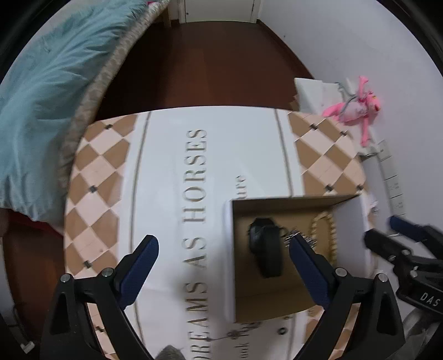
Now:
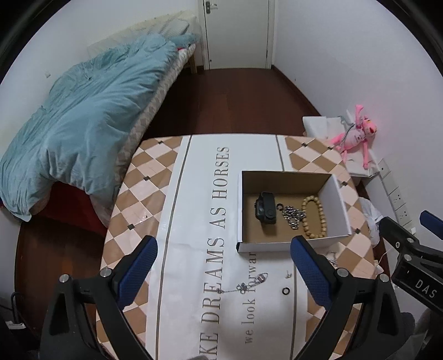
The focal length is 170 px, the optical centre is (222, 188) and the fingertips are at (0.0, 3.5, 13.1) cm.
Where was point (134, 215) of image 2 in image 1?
[88, 248]
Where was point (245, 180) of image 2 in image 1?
[235, 208]
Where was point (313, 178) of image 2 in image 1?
[332, 199]
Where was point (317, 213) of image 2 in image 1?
[327, 235]
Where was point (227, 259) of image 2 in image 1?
[212, 307]
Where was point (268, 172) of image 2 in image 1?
[271, 199]
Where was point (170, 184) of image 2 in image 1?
[123, 198]
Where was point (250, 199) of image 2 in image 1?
[241, 223]
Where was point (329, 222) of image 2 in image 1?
[341, 250]
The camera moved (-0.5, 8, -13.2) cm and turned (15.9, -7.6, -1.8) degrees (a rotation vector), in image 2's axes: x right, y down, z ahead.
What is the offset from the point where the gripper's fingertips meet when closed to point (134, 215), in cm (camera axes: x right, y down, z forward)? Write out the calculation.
Same point in image 1: (88, 248)
Lens distortion: too large to triangulate
Estimated depth ~ 31.3 cm
Right of the camera ~ -17.9 cm
Down from the camera ~ 5.6 cm
Offset = (right, down, depth) - fingertips = (-17.9, 5.6, 31.3) - (0.0, 3.5, 13.1) = (-17.9, 2.1, 18.2) cm
Between the fingers? no
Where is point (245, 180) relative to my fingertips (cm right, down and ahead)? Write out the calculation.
Same point in image 1: (235, 208)
Lens distortion: small
Corrected for the turn = (235, 208) rotated by (-15.9, 7.6, 1.8) degrees = (259, 261)
Disparity in y = 261 - 180 = 81 px
Pixels from centre = 261 - 188 = 73 px
Depth = (focal length * move down - pixels from centre * move ahead) / disparity = (170 * 8 - 73 * (-13.2)) / 81 = (1360 - (-963.6)) / 81 = 2323.6 / 81 = 28.7 cm
Right of the camera = (x - centre x) * depth / focal length = (245 - 222) * 28.7 / 170 = 3.9 cm
Down from the camera = (y - centre y) * depth / focal length = (180 - 188) * 28.7 / 170 = -1.4 cm
Offset = (right, down, depth) - fingertips = (3.9, -1.4, 28.7) - (0.0, 3.5, 13.1) = (3.9, -4.9, 15.6) cm
Between the fingers? no
